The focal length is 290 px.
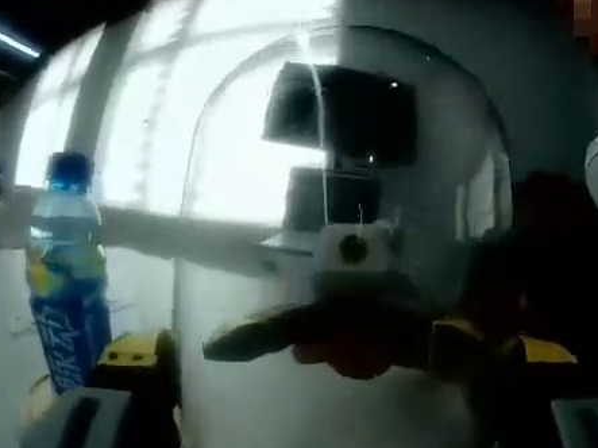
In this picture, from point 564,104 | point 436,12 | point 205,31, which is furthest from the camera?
point 205,31

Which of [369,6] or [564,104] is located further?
[369,6]

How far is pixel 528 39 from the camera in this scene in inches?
39.53

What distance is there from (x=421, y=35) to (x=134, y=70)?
2087 millimetres

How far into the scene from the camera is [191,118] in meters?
1.603

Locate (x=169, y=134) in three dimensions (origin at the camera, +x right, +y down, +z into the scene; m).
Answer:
(-0.845, -0.555, 1.637)

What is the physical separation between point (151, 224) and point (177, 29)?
4.867 ft

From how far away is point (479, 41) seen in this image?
43.37 inches

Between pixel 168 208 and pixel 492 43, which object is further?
pixel 168 208

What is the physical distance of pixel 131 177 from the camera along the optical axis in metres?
1.699

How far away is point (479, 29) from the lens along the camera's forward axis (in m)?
1.106

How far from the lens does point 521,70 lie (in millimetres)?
1015

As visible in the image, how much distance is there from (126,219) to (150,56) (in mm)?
1253

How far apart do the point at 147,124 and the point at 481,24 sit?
221.2cm

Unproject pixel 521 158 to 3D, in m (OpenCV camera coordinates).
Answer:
(1.022, -0.303, 1.007)

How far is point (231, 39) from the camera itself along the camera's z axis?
1561mm

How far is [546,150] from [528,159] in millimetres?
133

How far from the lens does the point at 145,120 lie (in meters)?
1.697

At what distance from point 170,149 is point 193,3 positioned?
1.283 meters

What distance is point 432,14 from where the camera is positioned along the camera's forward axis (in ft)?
3.936

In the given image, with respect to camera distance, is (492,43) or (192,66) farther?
(192,66)

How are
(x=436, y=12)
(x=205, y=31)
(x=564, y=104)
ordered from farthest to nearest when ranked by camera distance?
(x=205, y=31)
(x=436, y=12)
(x=564, y=104)

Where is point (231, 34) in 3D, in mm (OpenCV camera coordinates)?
(-496, -1238, 1564)
